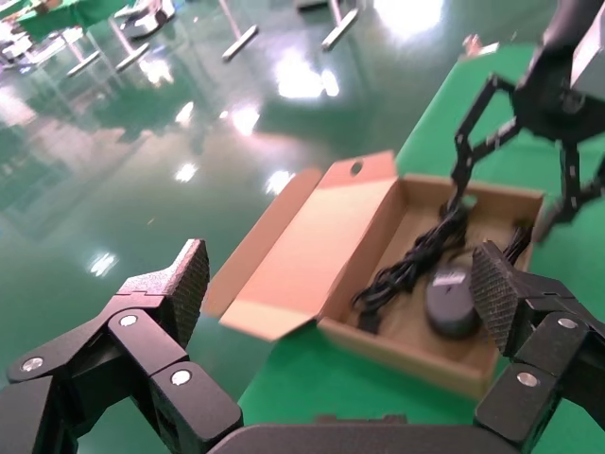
What distance separates the point at (602,384) from the camera?
a. 5.9 cm b. 3.7 cm c. 15.5 cm d. 9.6 cm
d

Say the depth of the point at (521,432).
a. 4.6 cm b. 7.0 cm
b

what depth is the point at (101,384) at
a. 10.1 cm b. 14.7 cm
a

